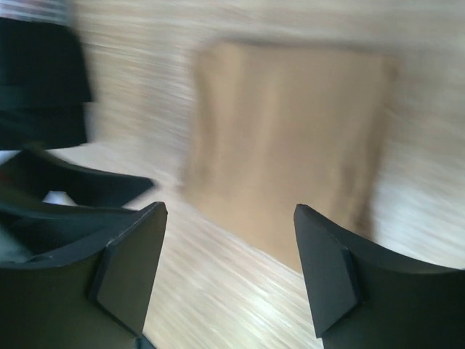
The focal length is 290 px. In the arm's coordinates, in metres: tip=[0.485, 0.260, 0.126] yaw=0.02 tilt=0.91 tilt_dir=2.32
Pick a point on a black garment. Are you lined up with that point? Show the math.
Black garment: pixel (46, 94)
Going straight down, the gripper lands at: (314, 173)
Gap right in the image ≈ -0.367 m
Gap up in the image ≈ 0.066 m
Image right, in the arm's axes = (cos(yaw), sin(yaw)) = (cos(0.02), sin(0.02)) = (1.000, 0.020)
Image up, in the arm's axes = (-sin(yaw), cos(yaw)) = (-0.020, 1.000)
Move = gap right * image right + gap up * image up = -0.367 * (1.000, 0.020) + 0.066 * (-0.020, 1.000) = (-0.368, 0.059) m
Target = tip + move = (0.485, 0.260) + (-0.368, 0.059) = (0.117, 0.319) m
Length of the move = sqrt((-0.368)^2 + 0.059^2) = 0.373 m
Lined up (within 0.02 m)? 0.373 >= 0.02, so no
